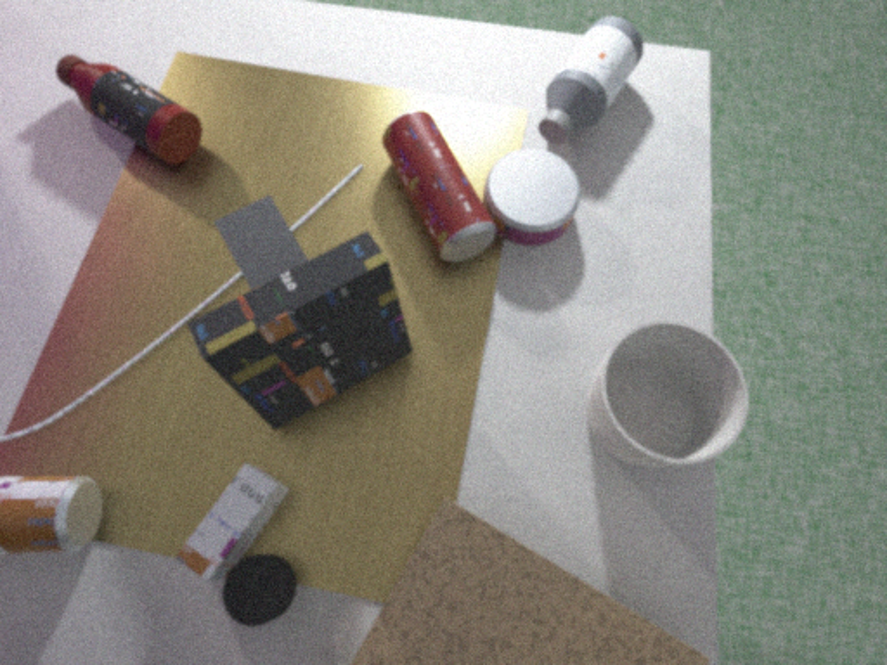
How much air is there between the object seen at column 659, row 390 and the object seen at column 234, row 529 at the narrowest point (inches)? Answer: 9.4 inches
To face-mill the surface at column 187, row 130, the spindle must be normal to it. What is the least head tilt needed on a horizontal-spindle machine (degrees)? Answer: 0 degrees
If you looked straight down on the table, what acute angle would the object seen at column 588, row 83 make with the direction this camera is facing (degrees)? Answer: 31 degrees
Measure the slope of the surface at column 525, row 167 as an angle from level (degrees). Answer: 0 degrees
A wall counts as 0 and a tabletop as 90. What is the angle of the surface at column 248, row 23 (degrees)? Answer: 90 degrees
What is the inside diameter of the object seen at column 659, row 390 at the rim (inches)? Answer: 3.9 inches
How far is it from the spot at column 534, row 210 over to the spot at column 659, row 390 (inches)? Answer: 7.2 inches
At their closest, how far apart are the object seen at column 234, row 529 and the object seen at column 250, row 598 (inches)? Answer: 0.2 inches
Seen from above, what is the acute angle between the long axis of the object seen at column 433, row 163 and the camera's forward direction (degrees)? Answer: 28 degrees
